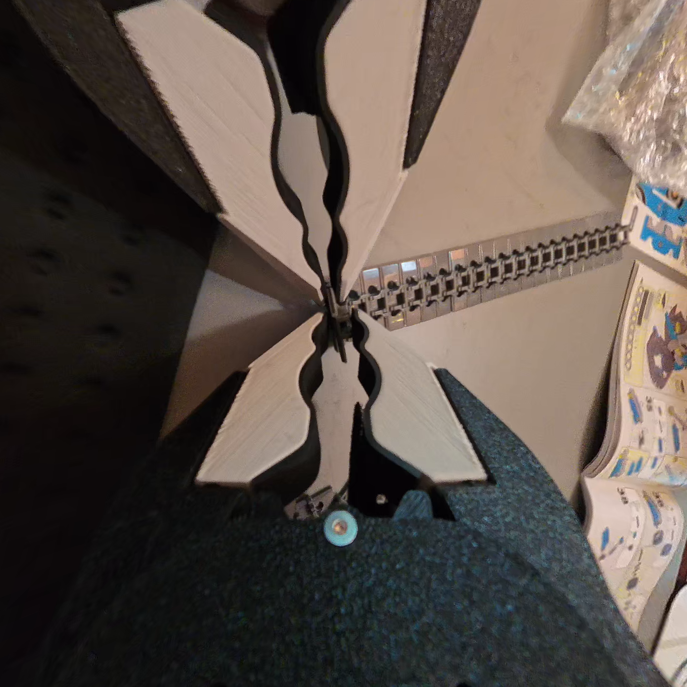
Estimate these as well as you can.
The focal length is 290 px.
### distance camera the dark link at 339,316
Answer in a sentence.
The distance from the camera to the dark link at 339,316 is 0.142 m.

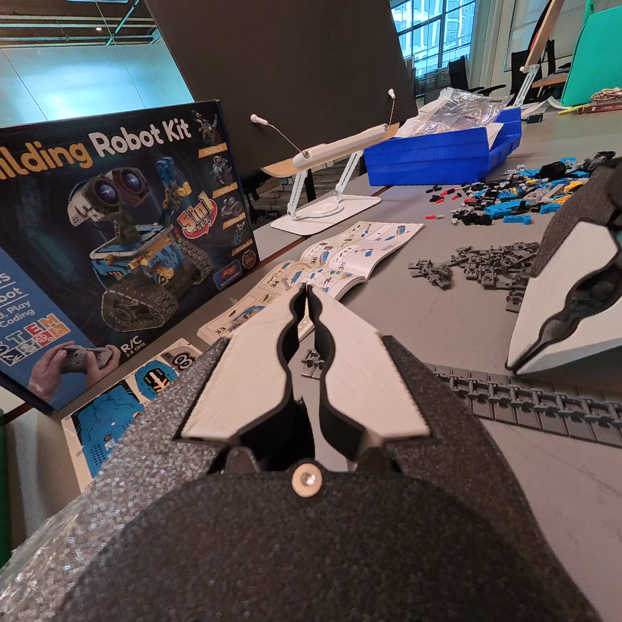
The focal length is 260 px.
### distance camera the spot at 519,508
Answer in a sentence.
The distance from the camera to the spot at 519,508 is 0.051 m.

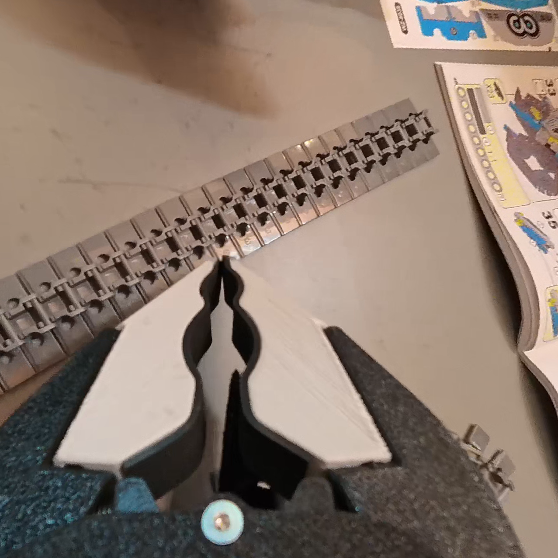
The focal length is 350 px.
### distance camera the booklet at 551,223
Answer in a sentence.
The distance from the camera to the booklet at 551,223 is 0.243 m.

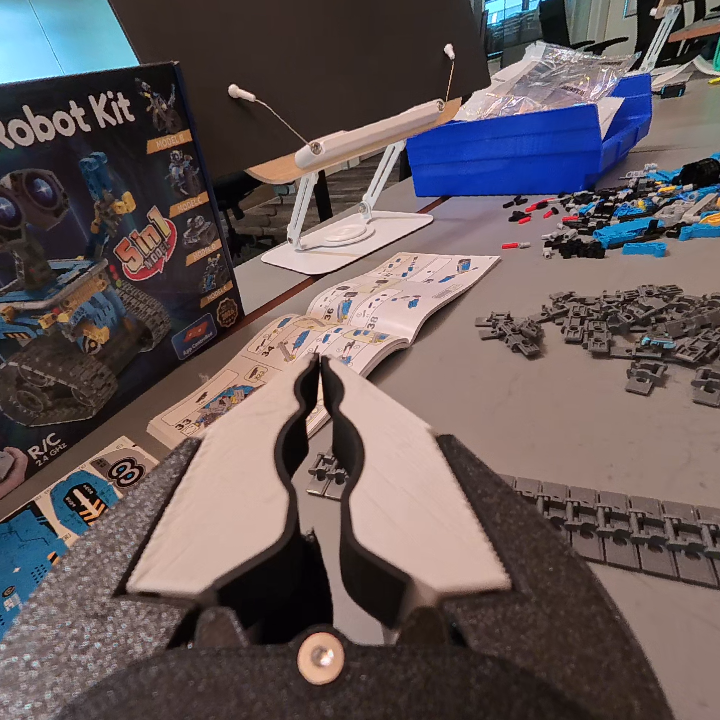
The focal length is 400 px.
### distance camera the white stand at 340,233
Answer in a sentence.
The distance from the camera to the white stand at 340,233 is 0.609 m.

